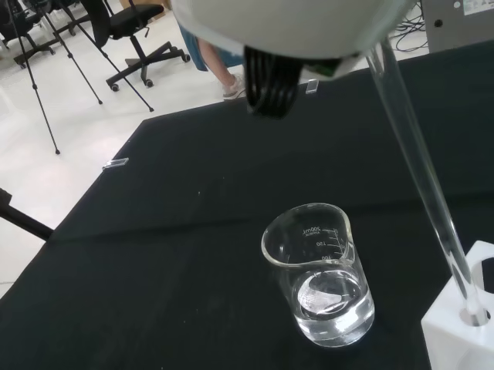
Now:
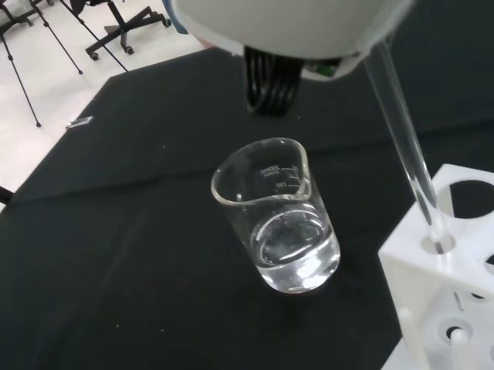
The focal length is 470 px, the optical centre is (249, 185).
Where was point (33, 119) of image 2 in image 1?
[53, 145]
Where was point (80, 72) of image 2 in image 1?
[100, 102]
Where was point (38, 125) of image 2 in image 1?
[57, 152]
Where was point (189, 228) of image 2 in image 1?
[227, 276]
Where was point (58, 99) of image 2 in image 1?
[78, 127]
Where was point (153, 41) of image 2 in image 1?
[172, 75]
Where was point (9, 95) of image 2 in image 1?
[30, 121]
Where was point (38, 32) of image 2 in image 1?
[59, 61]
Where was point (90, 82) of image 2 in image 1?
[110, 113]
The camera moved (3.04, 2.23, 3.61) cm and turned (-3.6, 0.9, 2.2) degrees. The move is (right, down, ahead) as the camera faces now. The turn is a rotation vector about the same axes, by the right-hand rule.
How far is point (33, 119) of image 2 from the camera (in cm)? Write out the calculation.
Match in image 1: (53, 145)
Lens distortion: small
Corrected for the turn = (53, 145) rotated by (3.6, -0.9, -2.2) degrees = (41, 123)
Disparity in x = 41 - 33 = 8 px, too small to triangulate
Depth by eye ≈ 303.9 cm
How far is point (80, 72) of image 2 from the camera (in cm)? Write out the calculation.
Match in image 1: (100, 102)
Lens distortion: small
Corrected for the turn = (100, 102) rotated by (3.6, -0.9, -2.2) degrees = (86, 77)
Disparity in x = 86 - 80 = 6 px, too small to triangulate
Depth by eye ≈ 336.8 cm
